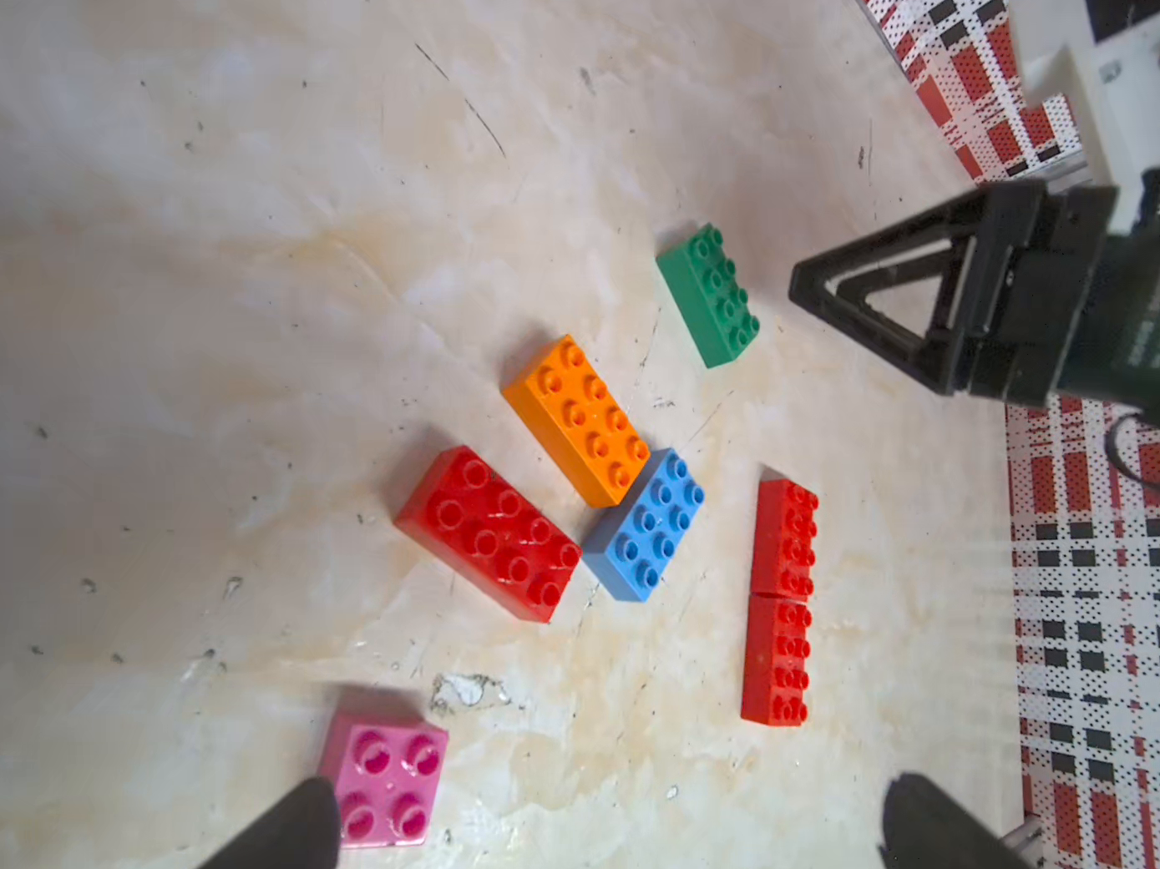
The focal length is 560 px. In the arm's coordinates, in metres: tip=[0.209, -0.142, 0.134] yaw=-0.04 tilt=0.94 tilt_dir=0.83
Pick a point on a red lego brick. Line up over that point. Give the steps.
Red lego brick: at (470, 517)
Going straight down, the gripper lands at: (383, 718)
Gap right in the picture ≈ 0.025 m
Gap up in the picture ≈ 0.060 m
Picture right, in the arm's axes = (cos(yaw), sin(yaw)) = (cos(-0.04), sin(-0.04)) = (0.999, -0.040)
Picture up, in the arm's axes = (-sin(yaw), cos(yaw)) = (0.040, 0.999)
Move = gap right × picture right + gap up × picture up = 0.025 × (0.999, -0.040) + 0.060 × (0.040, 0.999) = (0.027, 0.059) m
New position = tip + move = (0.209, -0.142) + (0.027, 0.059) = (0.236, -0.083) m
Distance to move = √(0.027² + 0.059²) = 0.065 m
Lined up to begin with (within 0.02 m)? 0.065 ≥ 0.02, so no
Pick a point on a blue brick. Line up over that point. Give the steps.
Blue brick: at (631, 545)
Going straight down, the gripper lands at: (383, 718)
Gap right in the picture ≈ 0.099 m
Gap up in the picture ≈ 0.055 m
Picture right, in the arm's axes = (cos(yaw), sin(yaw)) = (cos(-0.04), sin(-0.04)) = (0.999, -0.040)
Picture up, in the arm's axes = (-sin(yaw), cos(yaw)) = (0.040, 0.999)
Move = gap right × picture right + gap up × picture up = 0.099 × (0.999, -0.040) + 0.055 × (0.040, 0.999) = (0.101, 0.051) m
New position = tip + move = (0.209, -0.142) + (0.101, 0.051) = (0.310, -0.091) m
Distance to move = √(0.101² + 0.051²) = 0.113 m
Lined up to begin with (within 0.02 m)? 0.113 ≥ 0.02, so no
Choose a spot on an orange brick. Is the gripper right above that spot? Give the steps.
Orange brick: at (559, 399)
Going straight down, the gripper lands at: (383, 718)
Gap right in the picture ≈ 0.060 m
Gap up in the picture ≈ 0.107 m
Picture right, in the arm's axes = (cos(yaw), sin(yaw)) = (cos(-0.04), sin(-0.04)) = (0.999, -0.040)
Picture up, in the arm's axes = (-sin(yaw), cos(yaw)) = (0.040, 0.999)
Move = gap right × picture right + gap up × picture up = 0.060 × (0.999, -0.040) + 0.107 × (0.040, 0.999) = (0.064, 0.104) m
New position = tip + move = (0.209, -0.142) + (0.064, 0.104) = (0.273, -0.038) m
Distance to move = √(0.064² + 0.104²) = 0.122 m
Lined up (within 0.02 m)? 0.122 ≥ 0.02, so no
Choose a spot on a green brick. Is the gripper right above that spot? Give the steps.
Green brick: at (698, 274)
Going straight down, the gripper lands at: (383, 718)
Gap right in the picture ≈ 0.144 m
Gap up in the picture ≈ 0.191 m
Picture right, in the arm's axes = (cos(yaw), sin(yaw)) = (cos(-0.04), sin(-0.04)) = (0.999, -0.040)
Picture up, in the arm's axes = (-sin(yaw), cos(yaw)) = (0.040, 0.999)
Move = gap right × picture right + gap up × picture up = 0.144 × (0.999, -0.040) + 0.191 × (0.040, 0.999) = (0.151, 0.185) m
New position = tip + move = (0.209, -0.142) + (0.151, 0.185) = (0.360, 0.043) m
Distance to move = √(0.151² + 0.185²) = 0.239 m
Lined up (within 0.02 m)? 0.239 ≥ 0.02, so no
